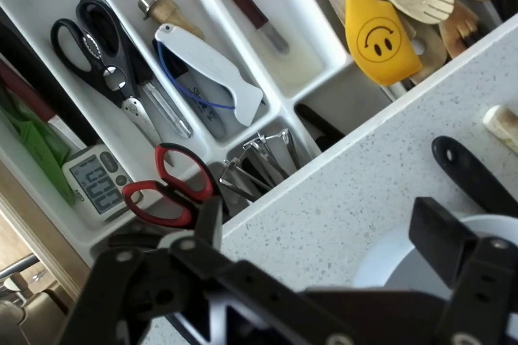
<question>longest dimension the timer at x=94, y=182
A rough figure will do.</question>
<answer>Looks like 3 in.</answer>
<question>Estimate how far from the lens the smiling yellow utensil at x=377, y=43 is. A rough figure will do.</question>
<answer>I'd estimate 16 in.</answer>
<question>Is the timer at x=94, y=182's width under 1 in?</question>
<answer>No</answer>
